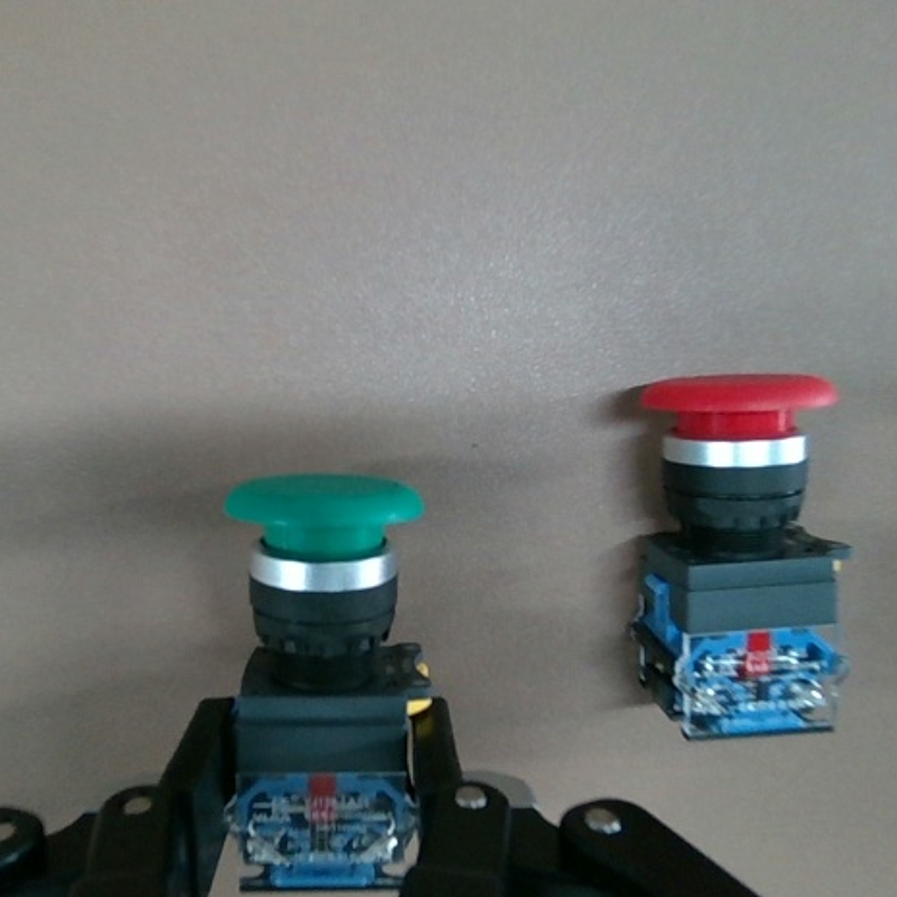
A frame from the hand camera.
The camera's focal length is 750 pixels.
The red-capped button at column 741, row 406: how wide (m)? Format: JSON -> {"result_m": 0.014}
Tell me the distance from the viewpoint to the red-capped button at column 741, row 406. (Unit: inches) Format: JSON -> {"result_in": 6.1}
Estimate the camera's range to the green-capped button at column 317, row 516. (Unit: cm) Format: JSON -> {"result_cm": 13.6}
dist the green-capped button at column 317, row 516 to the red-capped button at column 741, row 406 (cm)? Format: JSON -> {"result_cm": 9.1}
